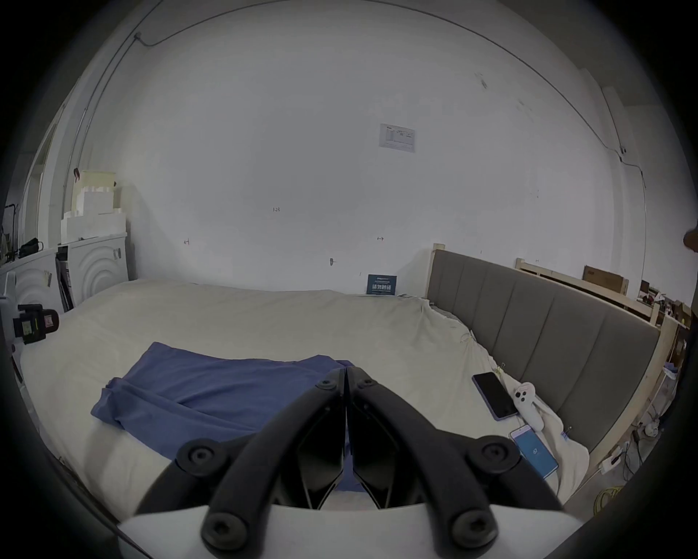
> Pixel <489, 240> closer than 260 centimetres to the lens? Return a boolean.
true
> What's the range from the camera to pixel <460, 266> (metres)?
roughly 0.835 metres
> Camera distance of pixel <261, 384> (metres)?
roughly 0.415 metres
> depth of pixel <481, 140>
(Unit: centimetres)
roughly 103.6 centimetres
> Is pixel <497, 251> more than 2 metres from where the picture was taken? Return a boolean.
false
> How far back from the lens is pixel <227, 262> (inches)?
roughly 44.4 inches
